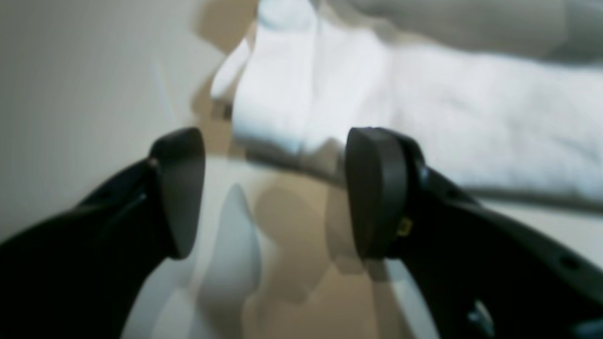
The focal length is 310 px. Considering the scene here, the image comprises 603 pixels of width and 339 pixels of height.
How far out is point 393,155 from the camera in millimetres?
82

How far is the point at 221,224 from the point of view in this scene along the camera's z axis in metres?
0.135

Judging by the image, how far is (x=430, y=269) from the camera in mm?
81

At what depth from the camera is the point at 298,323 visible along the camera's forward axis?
117mm

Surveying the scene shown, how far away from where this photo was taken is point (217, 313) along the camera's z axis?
124 millimetres

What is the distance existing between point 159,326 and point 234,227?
0.169 feet

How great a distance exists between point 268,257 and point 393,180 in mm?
68

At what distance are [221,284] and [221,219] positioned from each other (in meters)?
0.027

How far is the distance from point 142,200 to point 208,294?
2.65 inches

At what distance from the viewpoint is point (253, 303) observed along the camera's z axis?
0.399 ft

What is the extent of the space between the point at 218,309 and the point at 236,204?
0.043m

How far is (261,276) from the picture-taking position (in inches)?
4.89

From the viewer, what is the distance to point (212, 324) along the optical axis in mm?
123

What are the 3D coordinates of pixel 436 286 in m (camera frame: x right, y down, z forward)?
(0.033, 0.029, 0.080)

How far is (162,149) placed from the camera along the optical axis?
84mm

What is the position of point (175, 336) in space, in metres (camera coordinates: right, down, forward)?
(-0.052, 0.068, 0.124)

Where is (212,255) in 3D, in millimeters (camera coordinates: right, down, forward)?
(-38, 37, 131)
